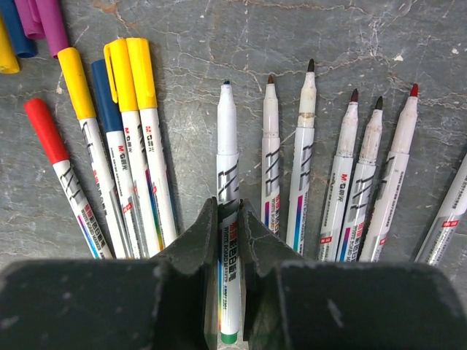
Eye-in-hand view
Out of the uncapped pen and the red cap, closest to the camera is the uncapped pen.
